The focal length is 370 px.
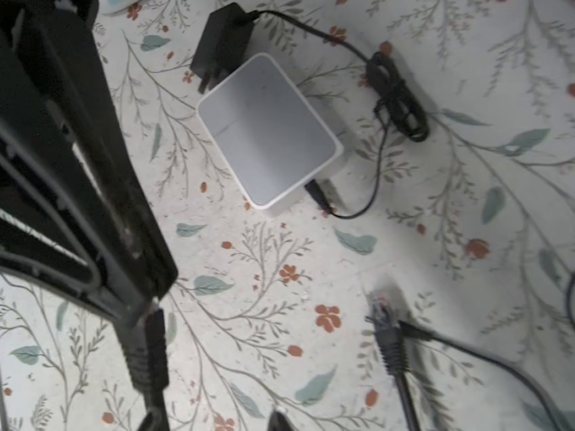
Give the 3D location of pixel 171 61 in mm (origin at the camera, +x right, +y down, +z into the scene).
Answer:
(-109, -133, 329)

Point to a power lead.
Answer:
[318,195]

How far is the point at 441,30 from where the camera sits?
0.28 metres

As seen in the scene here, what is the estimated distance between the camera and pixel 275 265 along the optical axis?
26.1 centimetres

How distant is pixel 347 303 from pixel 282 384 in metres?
0.06

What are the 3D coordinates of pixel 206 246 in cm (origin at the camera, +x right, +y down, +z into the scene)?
(-6.4, 2.2, 27.4)

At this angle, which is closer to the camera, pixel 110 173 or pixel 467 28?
pixel 110 173

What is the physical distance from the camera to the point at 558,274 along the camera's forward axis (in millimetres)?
232

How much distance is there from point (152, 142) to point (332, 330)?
0.673 feet

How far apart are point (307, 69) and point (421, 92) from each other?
0.271ft

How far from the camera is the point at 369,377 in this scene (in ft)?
0.77

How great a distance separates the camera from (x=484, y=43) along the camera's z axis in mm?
276

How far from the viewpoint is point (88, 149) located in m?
0.10

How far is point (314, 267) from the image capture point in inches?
10.08

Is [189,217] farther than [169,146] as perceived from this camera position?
No

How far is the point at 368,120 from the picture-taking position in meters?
0.28

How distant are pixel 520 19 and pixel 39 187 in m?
0.30

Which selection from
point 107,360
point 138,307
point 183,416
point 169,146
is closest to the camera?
point 138,307
